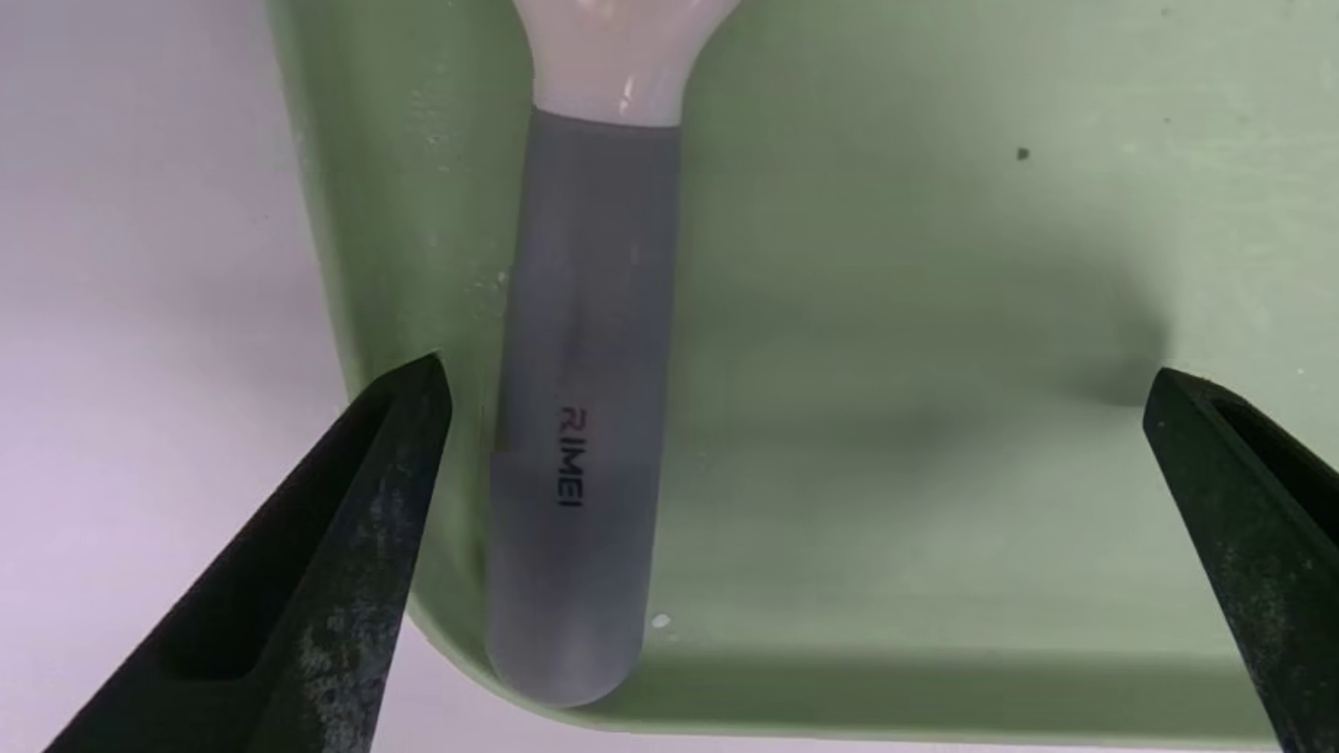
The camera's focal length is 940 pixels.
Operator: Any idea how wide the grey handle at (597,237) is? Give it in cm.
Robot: 2.1 centimeters
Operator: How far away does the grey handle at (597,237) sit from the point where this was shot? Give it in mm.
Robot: 108 millimeters
